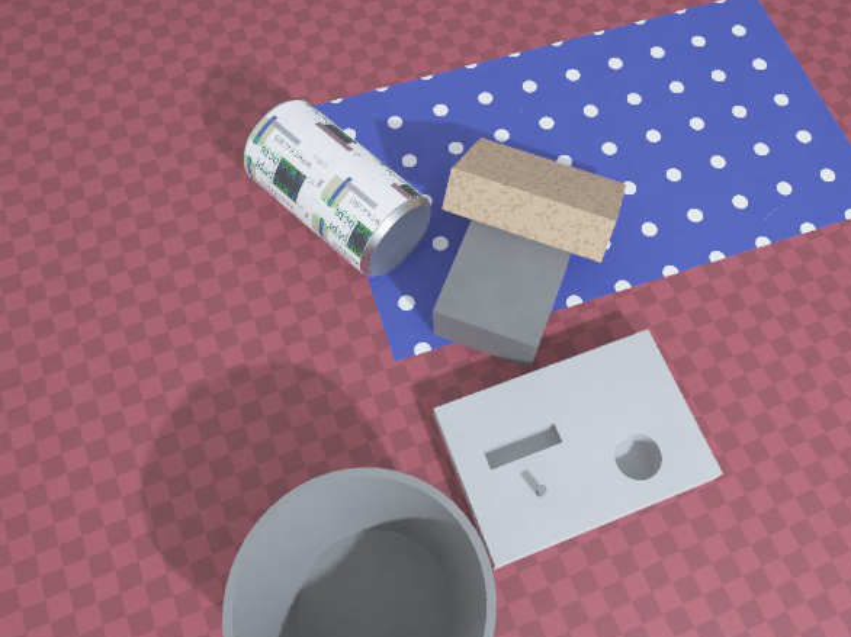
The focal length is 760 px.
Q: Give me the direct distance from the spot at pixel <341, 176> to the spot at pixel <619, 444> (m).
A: 0.248
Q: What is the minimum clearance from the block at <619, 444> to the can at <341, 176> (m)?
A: 0.100
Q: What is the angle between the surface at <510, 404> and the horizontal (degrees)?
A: 0
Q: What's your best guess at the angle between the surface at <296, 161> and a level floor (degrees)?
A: 26
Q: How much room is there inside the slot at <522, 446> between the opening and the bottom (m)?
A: 0.013
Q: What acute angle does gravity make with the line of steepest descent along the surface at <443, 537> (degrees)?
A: 14
